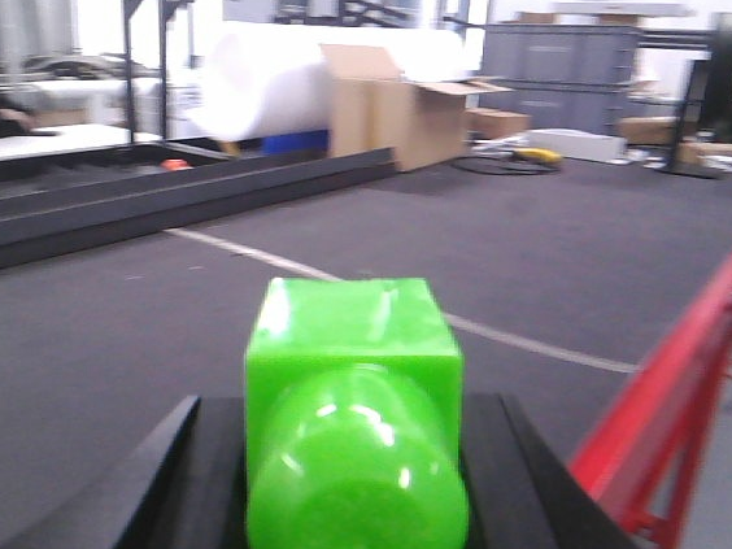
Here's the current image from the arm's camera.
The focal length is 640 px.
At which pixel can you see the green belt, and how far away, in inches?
Not in frame.
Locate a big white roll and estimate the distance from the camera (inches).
(264, 81), 70.5 inches
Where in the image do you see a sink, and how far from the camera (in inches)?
Sink not found.
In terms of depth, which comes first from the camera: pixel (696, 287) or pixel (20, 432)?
Pixel (20, 432).
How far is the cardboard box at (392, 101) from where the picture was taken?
Approximately 67.5 inches.
